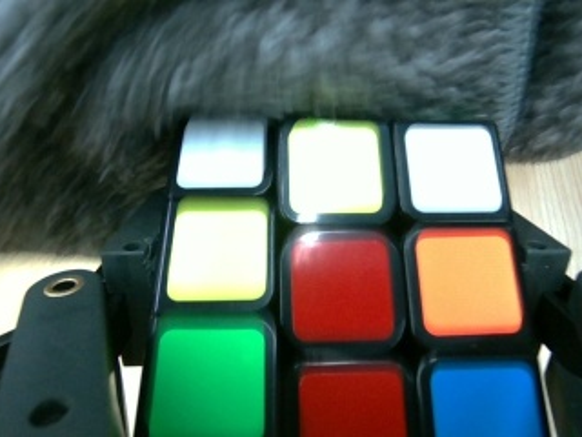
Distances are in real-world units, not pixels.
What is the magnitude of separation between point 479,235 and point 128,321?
0.222 feet

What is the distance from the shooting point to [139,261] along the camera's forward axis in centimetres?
7.1

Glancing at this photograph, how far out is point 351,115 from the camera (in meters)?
0.082

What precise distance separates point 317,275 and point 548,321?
1.76 inches

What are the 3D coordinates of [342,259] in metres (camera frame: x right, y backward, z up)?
(0.009, -0.072, -0.007)

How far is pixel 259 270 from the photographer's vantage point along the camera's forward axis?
0.233ft

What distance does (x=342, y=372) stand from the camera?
0.067 m

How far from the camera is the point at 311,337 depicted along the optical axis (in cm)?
6.8

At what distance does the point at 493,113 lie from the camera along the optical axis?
9.4 centimetres

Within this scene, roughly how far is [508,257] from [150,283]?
0.065 m

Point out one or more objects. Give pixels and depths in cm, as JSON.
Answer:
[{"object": "cloth", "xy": [246, 101], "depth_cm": 8.9}, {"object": "cube", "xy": [339, 283], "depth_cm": 7.0}]

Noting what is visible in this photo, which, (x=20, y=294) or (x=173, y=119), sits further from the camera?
(x=20, y=294)

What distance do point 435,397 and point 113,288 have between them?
60mm

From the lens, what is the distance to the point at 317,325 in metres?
0.068

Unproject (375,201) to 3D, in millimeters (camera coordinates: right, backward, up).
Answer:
(16, -74, 3)

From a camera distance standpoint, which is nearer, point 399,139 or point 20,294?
point 399,139

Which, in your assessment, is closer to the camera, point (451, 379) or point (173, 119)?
point (451, 379)

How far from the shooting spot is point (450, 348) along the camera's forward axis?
0.066m
